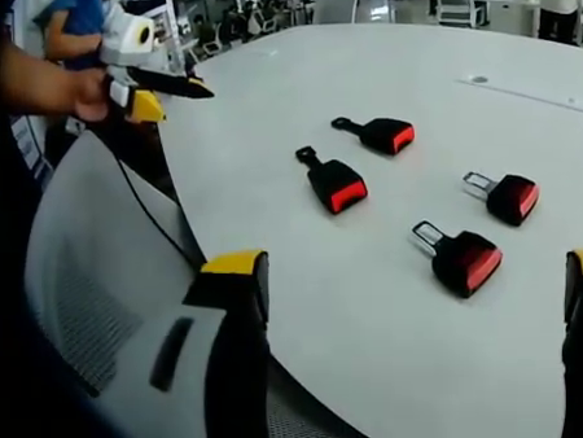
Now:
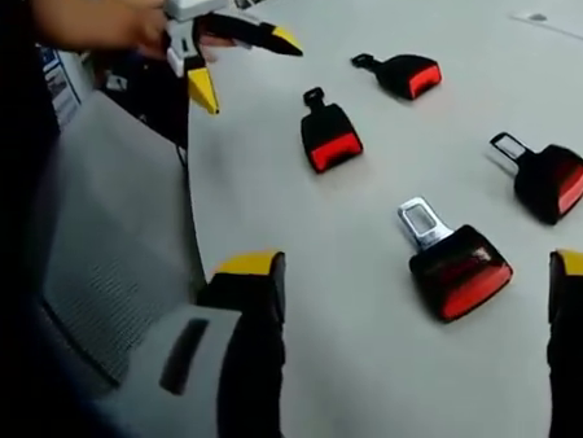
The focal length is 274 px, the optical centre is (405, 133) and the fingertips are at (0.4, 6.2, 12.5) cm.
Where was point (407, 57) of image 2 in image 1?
[384, 120]
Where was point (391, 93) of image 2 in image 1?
[375, 150]
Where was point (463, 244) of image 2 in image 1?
[467, 240]
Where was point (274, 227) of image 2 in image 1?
[304, 259]
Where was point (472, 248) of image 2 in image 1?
[473, 241]
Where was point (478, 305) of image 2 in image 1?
[485, 280]
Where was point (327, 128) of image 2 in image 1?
[336, 179]
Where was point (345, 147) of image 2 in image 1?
[354, 192]
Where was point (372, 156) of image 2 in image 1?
[373, 198]
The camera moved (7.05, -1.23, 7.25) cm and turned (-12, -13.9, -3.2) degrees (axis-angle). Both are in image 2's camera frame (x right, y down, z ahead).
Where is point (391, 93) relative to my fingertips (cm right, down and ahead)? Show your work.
Match in image 1: (375, 150)
Lens distortion: small
With the camera's turn undone = (375, 150) rotated by (12, 13.9, 3.2) degrees = (443, 92)
Shift in x = 443 - 391 = 52 px
Pixels from centre = 443 - 405 = 38 px
Depth = (focal length * move right - pixels from centre * move ahead) / shift = (274 * 7.05 - 38 * 7.25) / 52 = (1931.7 - 275.5) / 52 = 1656.2 / 52 = 31.9 cm
Right of the camera = (x - centre x) * depth / focal length = (391 - 405) * 31.9 / 274 = -1.6 cm
Down from the camera = (y - centre y) * depth / focal length = (93 - 133) * 31.9 / 274 = -4.7 cm
Offset = (right, down, depth) - fingertips = (-1.6, -4.7, 31.9) - (0.4, 6.2, 12.5) = (-2.0, -10.9, 19.4) cm
Would the fingertips close on that exact spot? no
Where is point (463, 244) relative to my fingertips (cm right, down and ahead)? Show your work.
Match in image 1: (467, 240)
Lens distortion: small
With the camera's turn undone = (467, 240) rotated by (12, 13.9, 3.2) degrees = (531, 189)
Shift in x = 531 - 463 = 68 px
Pixels from centre = 531 - 405 = 126 px
Depth = (focal length * move right - pixels from centre * move ahead) / shift = (274 * 7.05 - 126 * 7.25) / 68 = (1931.7 - 913.5) / 68 = 1018.2 / 68 = 15.0 cm
Right of the camera: about 3.4 cm
Down from the camera: about 6.5 cm
Offset = (right, down, depth) - fingertips = (3.4, 6.5, 15.0) - (0.4, 6.2, 12.5) = (3.0, 0.3, 2.5) cm
Would the fingertips close on that exact spot? no
